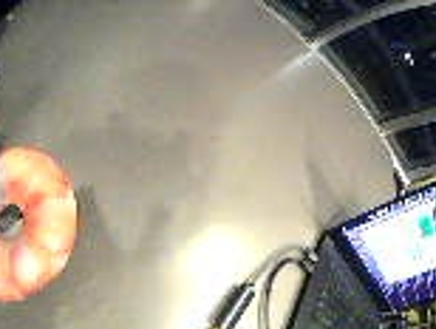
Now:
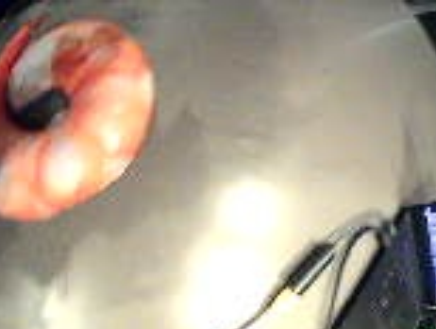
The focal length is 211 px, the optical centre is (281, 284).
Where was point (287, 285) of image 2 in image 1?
[214, 326]
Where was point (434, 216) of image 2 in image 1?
[354, 232]
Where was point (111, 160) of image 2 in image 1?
[56, 257]
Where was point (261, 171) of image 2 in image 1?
[173, 239]
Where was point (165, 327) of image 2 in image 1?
out of view
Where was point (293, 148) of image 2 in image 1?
[197, 214]
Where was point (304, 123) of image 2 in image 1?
[204, 190]
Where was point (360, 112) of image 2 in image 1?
[258, 163]
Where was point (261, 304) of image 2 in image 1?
out of view
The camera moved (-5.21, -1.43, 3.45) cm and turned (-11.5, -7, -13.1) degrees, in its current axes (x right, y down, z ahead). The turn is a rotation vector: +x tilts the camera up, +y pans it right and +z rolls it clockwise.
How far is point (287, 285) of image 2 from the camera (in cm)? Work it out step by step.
Match in image 1: (214, 326)
Lens distortion: small
Corrected for the turn = (214, 326) rotated by (11.5, 7, 13.1) degrees = (239, 270)
Shift in x = 239 - 287 = -48 px
Pixels from centre = 239 - 281 = -42 px
Depth = (focal length * move right - pixels from centre * move ahead) / shift = (211 * (-5.21) - (-42) * 3.45) / (-48) = (-1099.31 - (-144.9)) / (-48) = -954.41 / (-48) = 19.9 cm
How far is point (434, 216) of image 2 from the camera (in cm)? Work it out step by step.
Match in image 1: (354, 232)
Lens distortion: too large to triangulate
Depth by eye ≈ 28.8 cm
